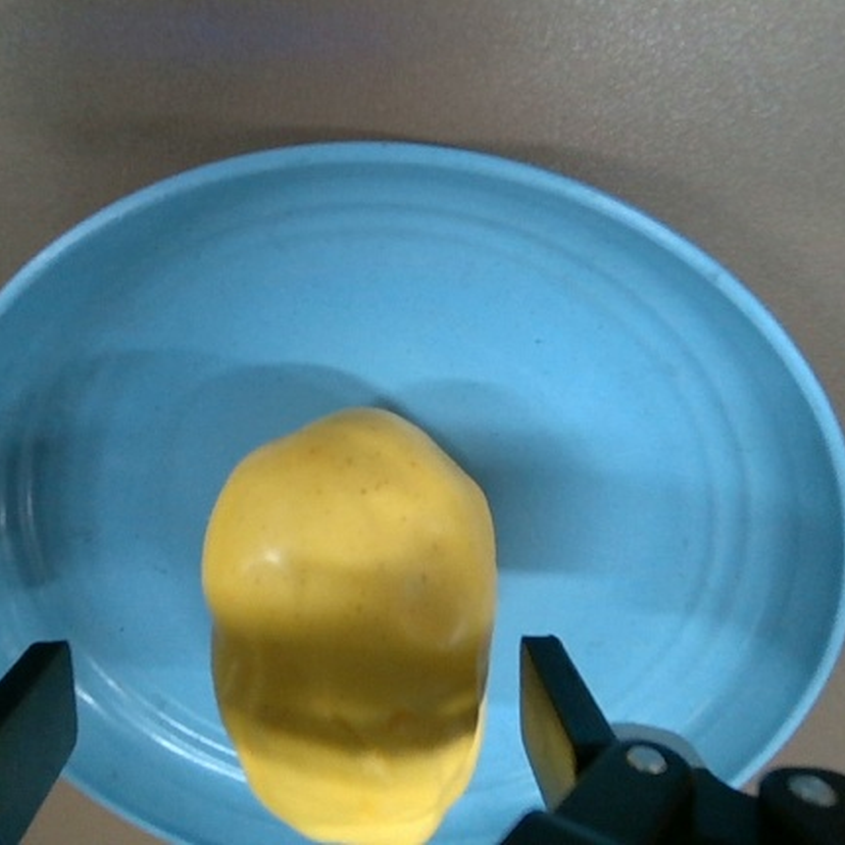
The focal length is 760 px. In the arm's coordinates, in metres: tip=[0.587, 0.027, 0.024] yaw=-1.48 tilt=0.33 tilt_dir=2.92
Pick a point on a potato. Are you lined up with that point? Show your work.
Potato: pixel (347, 620)
Spot straight below the gripper: (297, 653)
Offset right in the image: about 0.013 m
Offset up in the image: about 0.032 m
Image right, in the arm's axes = (cos(yaw), sin(yaw)) = (cos(-1.48), sin(-1.48)) = (0.091, -0.996)
Image up, in the arm's axes = (-sin(yaw), cos(yaw)) = (0.996, 0.091)
Move = offset right * image right + offset up * image up = 0.013 * (0.091, -0.996) + 0.032 * (0.996, 0.091) = (0.033, -0.010) m
New position = tip + move = (0.587, 0.027) + (0.033, -0.010) = (0.620, 0.017) m
Length of the move = sqrt(0.033^2 + (-0.010)^2) = 0.034 m
Lined up (within 0.02 m)? 0.034 >= 0.02, so no
